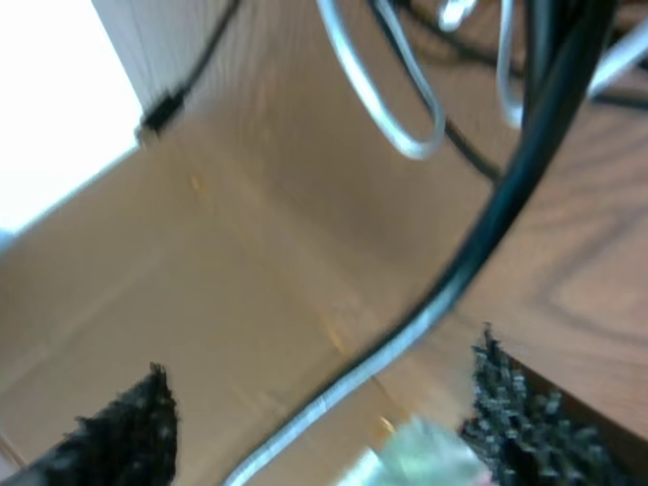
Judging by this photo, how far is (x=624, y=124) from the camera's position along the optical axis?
5.48 inches

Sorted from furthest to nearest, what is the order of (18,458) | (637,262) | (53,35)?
1. (18,458)
2. (53,35)
3. (637,262)

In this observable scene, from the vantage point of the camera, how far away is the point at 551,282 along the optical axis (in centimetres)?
22.6

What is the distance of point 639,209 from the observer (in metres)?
0.157

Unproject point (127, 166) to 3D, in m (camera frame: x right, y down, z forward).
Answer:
(-0.415, -0.161, 0.909)

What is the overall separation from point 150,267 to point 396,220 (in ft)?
2.288

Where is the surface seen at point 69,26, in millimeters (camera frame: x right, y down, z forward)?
(-342, -292, 572)

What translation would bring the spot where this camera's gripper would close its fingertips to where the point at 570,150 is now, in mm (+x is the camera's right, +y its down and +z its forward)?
(92, -68, 66)

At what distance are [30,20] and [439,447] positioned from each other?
101.1cm

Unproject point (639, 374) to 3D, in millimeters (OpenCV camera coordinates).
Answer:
(157, 66, 222)

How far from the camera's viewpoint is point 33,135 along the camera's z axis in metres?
0.688

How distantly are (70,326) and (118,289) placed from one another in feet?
0.361

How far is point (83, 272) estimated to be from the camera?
2.806 feet

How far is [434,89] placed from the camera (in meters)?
0.192

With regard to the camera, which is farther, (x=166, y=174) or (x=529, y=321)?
(x=166, y=174)

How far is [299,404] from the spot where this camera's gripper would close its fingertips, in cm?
83.8

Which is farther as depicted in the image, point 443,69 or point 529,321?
point 529,321

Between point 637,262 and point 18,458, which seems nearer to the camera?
point 637,262

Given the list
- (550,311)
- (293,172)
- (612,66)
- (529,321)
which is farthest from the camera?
(293,172)

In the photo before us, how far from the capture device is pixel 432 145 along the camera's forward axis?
0.220 m

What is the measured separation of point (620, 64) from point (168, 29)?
15.20 inches

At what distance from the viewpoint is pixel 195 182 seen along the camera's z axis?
930 mm

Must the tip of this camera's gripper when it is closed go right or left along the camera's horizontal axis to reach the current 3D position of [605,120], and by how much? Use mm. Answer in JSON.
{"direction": "right", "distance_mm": 94}

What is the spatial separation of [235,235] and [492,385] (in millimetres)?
867

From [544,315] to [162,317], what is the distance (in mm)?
767

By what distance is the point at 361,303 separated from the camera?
55.2 centimetres

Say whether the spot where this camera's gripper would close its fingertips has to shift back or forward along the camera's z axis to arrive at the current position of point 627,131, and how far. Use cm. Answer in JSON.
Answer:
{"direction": "forward", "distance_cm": 4.5}
